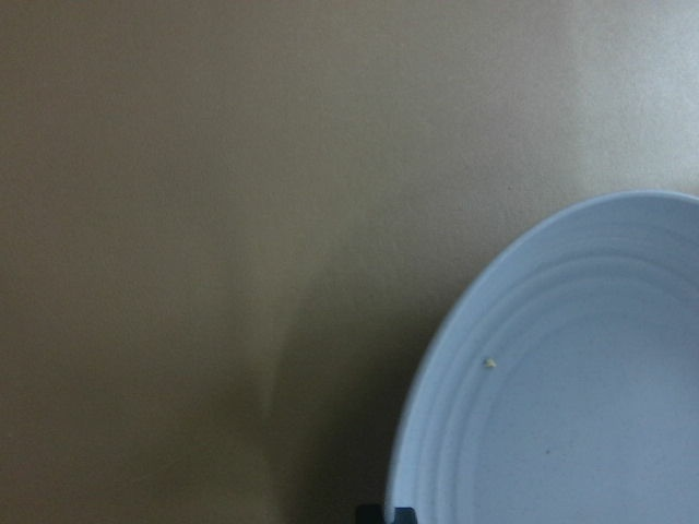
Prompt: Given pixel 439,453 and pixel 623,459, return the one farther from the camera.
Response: pixel 623,459

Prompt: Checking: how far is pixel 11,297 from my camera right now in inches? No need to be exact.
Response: 6

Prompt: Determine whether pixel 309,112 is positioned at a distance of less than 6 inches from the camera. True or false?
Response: False

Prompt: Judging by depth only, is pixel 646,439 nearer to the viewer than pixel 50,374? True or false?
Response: False

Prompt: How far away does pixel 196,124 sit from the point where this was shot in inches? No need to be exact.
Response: 7

